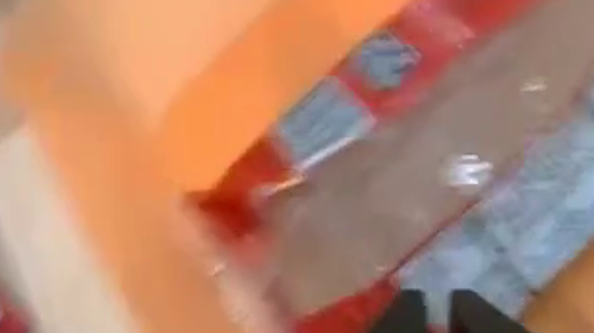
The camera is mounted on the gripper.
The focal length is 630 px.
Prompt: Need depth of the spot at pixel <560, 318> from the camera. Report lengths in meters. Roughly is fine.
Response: 0.18 m.

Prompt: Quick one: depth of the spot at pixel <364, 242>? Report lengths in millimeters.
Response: 204 mm.

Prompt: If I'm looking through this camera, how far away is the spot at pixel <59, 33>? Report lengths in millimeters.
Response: 322 mm.

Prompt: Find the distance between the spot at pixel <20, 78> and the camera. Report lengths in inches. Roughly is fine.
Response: 13 in.

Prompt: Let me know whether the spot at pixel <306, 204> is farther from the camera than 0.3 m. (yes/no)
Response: No.

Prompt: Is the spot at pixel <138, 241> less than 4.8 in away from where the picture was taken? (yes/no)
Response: No.

